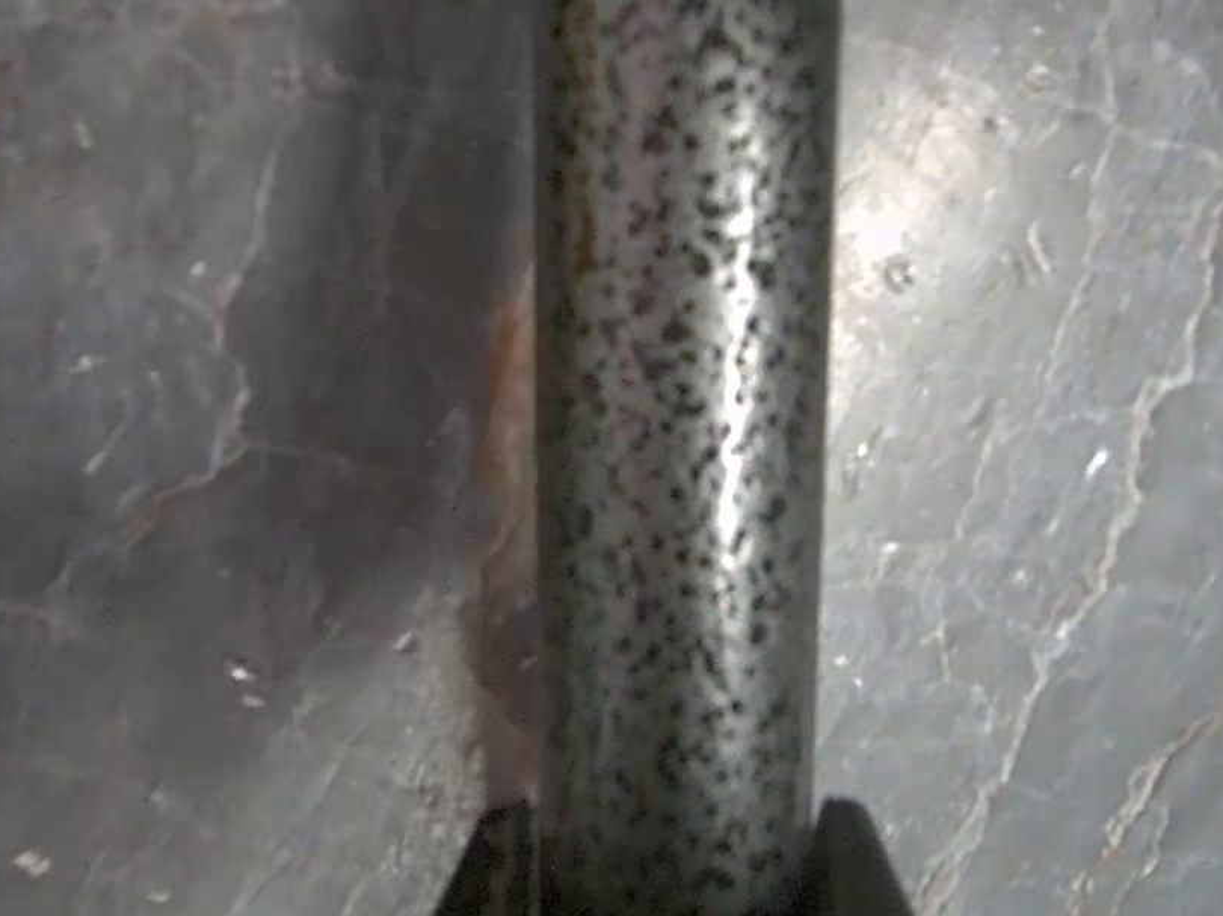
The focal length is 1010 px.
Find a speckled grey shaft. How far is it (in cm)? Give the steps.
Position in the image: (683, 313)
Opposite edges: (536, 489), (823, 495)
Apparent span = √((823 - 536)² + (495 - 489)²) = 287 px
Physical span ≈ 2.1 cm
Distance = focal length · physical span / apparent span = 1010 · 2.1 / 287 = 7.4 cm
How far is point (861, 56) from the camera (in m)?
0.12
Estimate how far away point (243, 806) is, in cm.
12.1
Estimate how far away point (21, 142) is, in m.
0.10
